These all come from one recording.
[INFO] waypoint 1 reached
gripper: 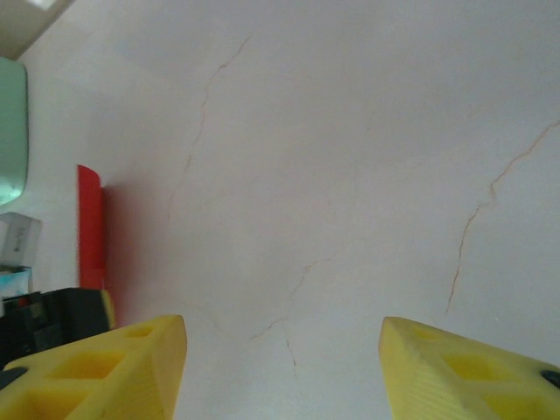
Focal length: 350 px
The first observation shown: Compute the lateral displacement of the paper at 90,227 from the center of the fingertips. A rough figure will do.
Left 211 millimeters.
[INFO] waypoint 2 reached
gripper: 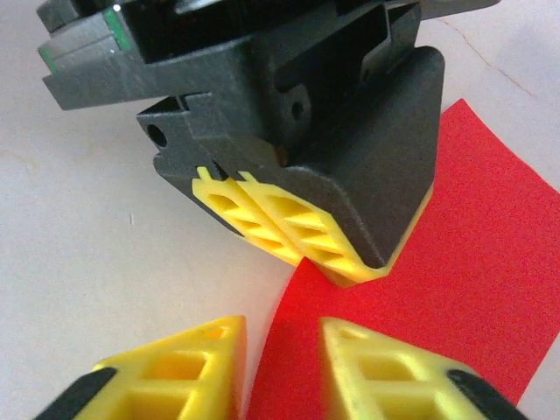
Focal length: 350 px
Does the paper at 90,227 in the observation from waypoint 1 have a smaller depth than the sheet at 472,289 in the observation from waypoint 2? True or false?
False.
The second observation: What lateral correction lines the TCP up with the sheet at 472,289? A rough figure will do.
Right 80 millimeters.
